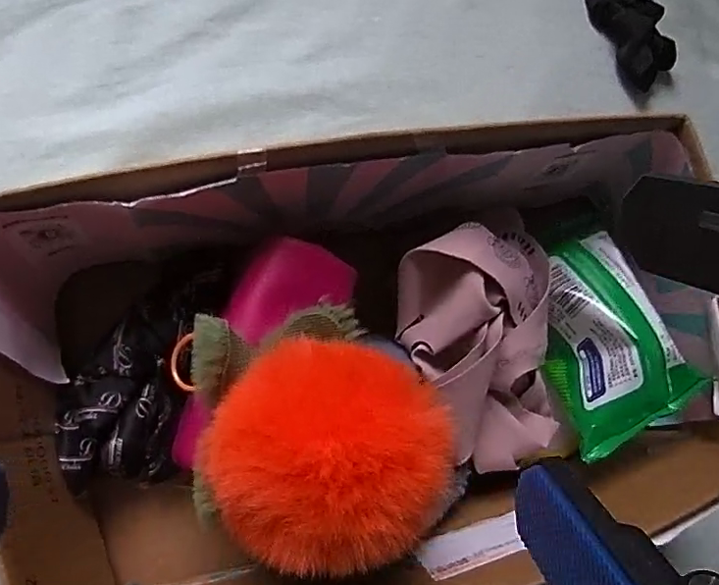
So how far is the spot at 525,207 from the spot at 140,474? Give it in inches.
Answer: approx. 8.8 inches
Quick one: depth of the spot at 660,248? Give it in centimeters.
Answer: approx. 11.0 centimeters
